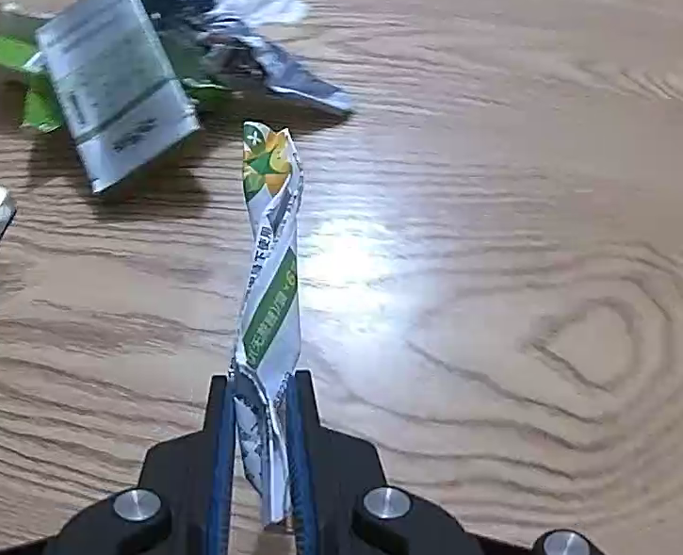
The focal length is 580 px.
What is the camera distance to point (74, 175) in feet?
0.82

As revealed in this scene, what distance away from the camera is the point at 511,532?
0.546ft

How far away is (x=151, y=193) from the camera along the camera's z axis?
243mm

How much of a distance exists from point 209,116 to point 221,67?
0.03 m

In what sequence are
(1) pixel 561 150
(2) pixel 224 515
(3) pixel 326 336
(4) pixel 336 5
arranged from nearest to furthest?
(2) pixel 224 515 → (3) pixel 326 336 → (1) pixel 561 150 → (4) pixel 336 5

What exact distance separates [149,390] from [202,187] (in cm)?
9.6

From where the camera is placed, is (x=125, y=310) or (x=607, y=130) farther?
(x=607, y=130)

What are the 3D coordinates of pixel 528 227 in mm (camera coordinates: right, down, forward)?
(79, -20, 234)

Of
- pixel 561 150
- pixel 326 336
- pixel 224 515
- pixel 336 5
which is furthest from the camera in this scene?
pixel 336 5

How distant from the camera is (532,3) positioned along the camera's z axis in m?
0.34

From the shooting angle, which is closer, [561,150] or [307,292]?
[307,292]

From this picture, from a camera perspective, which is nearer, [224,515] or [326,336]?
[224,515]

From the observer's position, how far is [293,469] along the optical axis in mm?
90

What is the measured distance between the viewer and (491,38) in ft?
1.03

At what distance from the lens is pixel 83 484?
0.17 meters

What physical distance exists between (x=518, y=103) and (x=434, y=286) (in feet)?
0.41

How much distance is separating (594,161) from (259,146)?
0.582ft

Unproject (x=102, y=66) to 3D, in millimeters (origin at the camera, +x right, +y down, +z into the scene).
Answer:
(-106, -96, 232)

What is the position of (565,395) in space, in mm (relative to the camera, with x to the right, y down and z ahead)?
(81, 42, 193)

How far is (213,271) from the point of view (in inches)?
8.65

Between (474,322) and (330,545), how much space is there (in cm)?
14.4

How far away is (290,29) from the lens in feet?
1.03
